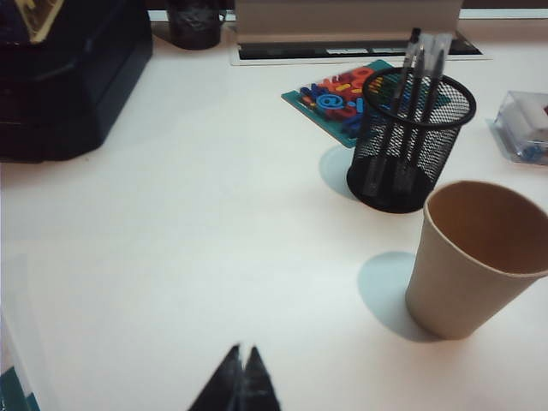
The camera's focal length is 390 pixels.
**Question:** Is a small rightward camera yaw a good way to centre the tan paper cup?
[a] yes [b] no
**Answer:** a

**Question:** Would pulling the tan paper cup to the right bring it closer to the centre of the photo?
[a] no [b] yes
**Answer:** a

